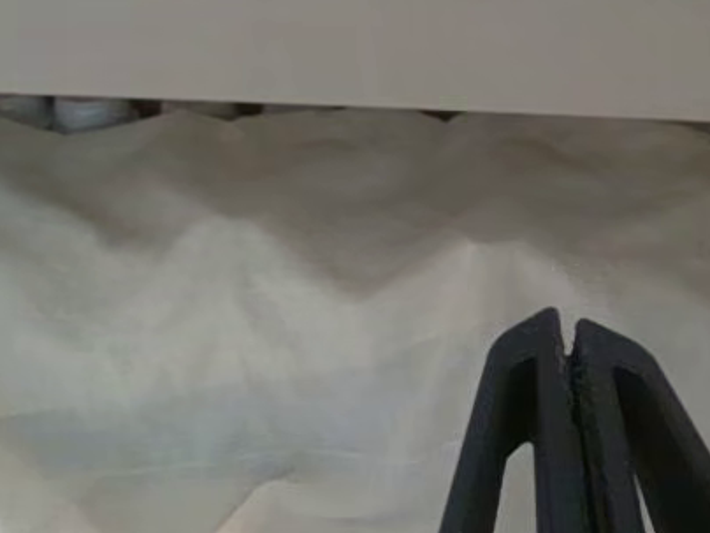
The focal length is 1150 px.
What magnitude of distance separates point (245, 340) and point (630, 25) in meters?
0.41

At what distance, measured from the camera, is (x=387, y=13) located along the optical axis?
0.58 metres

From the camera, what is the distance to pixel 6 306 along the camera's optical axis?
0.92 metres

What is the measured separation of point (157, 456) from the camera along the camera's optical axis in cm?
92.5

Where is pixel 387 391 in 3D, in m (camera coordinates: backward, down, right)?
(-0.846, 0.093, 0.027)

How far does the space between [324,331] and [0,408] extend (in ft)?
0.91

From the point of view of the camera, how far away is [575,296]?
0.80 meters

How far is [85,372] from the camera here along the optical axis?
0.91 metres

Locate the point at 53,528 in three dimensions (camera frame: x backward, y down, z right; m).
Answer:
(-0.906, 0.206, -0.233)

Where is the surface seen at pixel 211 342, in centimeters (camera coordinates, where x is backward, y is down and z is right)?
(-87.9, 5.8, -10.4)

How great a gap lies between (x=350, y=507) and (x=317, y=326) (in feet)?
0.47

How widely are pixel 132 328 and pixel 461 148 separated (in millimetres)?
289

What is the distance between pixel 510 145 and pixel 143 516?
41.1 cm

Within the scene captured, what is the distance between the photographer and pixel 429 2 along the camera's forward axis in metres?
0.57

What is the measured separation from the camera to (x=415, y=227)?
2.751 ft

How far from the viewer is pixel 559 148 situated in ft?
2.90

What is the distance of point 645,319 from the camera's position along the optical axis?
808mm
